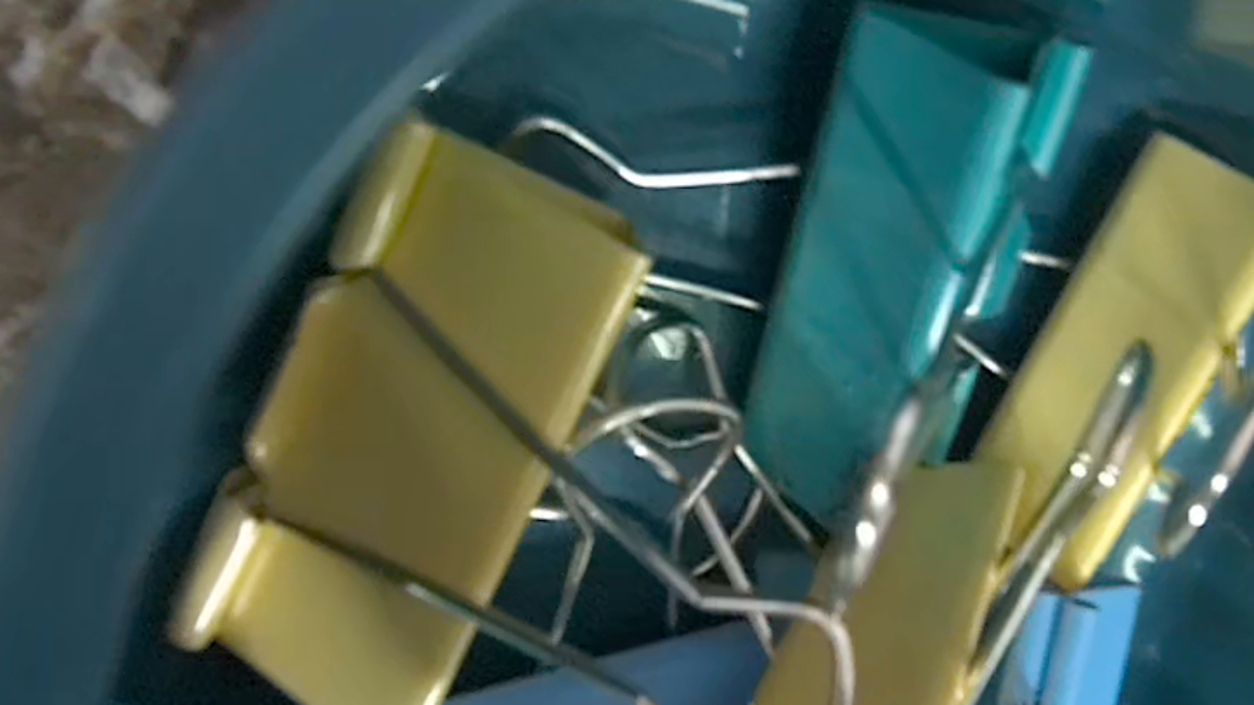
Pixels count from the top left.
Looking at the picture, what's the actual width of the yellow binder clip seen at [465, 319] (centimeters)?
=> 2.6 centimeters
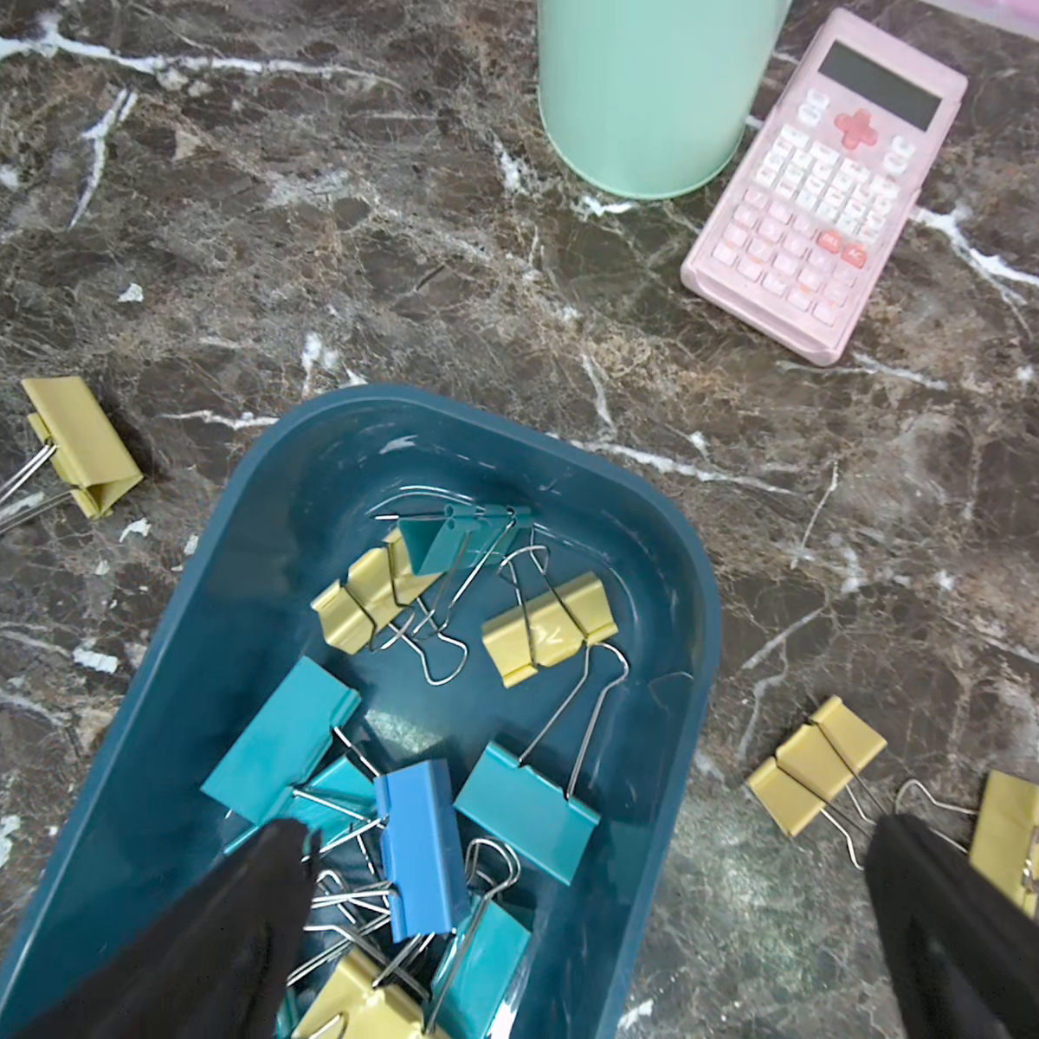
Looking at the picture, what's the actual width of the pink calculator seen at [789, 254] (centimeters)?
=> 8.0 centimeters
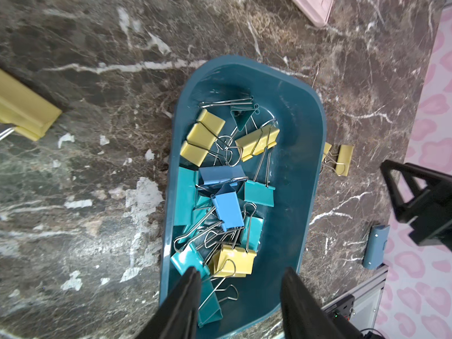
Looking at the picture, what's the actual width of the blue binder clip seen at [224, 199] (centimeters)?
=> 2.6 centimeters
